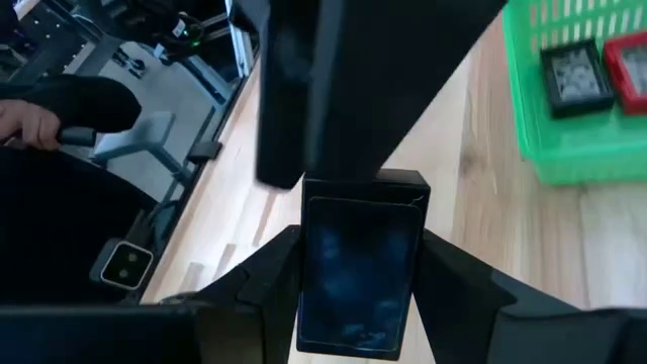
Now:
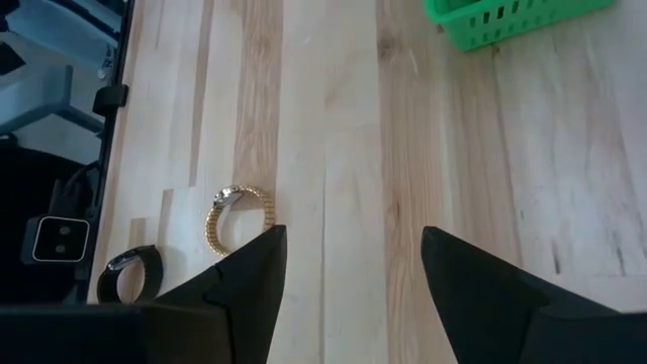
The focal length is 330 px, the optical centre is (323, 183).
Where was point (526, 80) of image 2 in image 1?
[615, 226]
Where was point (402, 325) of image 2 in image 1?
out of view
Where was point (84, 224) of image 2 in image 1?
[149, 256]
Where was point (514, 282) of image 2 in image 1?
on the gripper
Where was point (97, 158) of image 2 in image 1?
[177, 199]
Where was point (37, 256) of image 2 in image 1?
[104, 275]
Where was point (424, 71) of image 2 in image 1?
[504, 193]
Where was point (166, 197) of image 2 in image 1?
[227, 251]
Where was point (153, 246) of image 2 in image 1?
hidden
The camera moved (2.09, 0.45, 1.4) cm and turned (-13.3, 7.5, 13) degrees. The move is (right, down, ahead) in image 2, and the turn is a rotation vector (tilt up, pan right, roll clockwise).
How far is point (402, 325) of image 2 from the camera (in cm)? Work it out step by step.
Match in image 1: out of view, so can't triangulate
Depth ≈ 20.1 cm
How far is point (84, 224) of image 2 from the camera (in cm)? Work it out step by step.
Match in image 1: (149, 256)
Lens distortion: small
Without the rotation = (149, 256) rotated by (13.3, -7.5, -13) degrees = (112, 225)
Shift in x = 112 − 84 = 28 px
Pixels from centre = 112 − 323 = -211 px
Depth = (focal length × move right − pixels from centre × move ahead) / shift = (330 × 2.09 − (-211) × 1.4) / 28 = (689.7 − (-295.4)) / 28 = 985.1 / 28 = 35.2 cm
